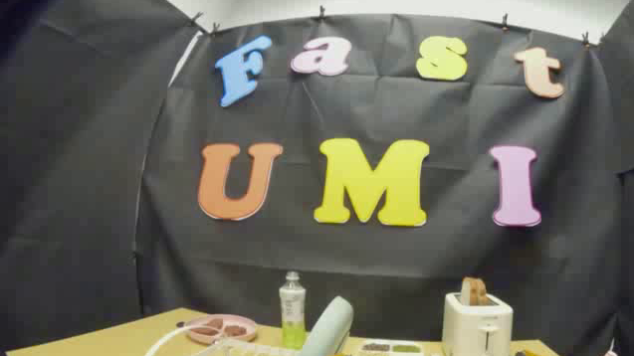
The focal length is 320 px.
> What's the distance from my viewpoint to point (599, 67) in centimetres? A rough figure will do. Tell me briefly.
About 88 centimeters from the camera.
> How far is point (539, 327) away from point (600, 144) in centimetres? A rough figure will do. Tell me briefly.
It comes to 80 centimeters.
> At what distance from the camera does point (329, 146) appear in centimetres? A rough figure will do. Tell me briefly.
Point (329, 146) sits about 106 centimeters away.
> Please identify which of point (427, 125) and point (516, 194) is nearest the camera. Tell me briefly.
That's point (516, 194).
> Camera-to-point (600, 144) range in centimetres? A rough figure will do. Tell me briefly.
About 82 centimeters.
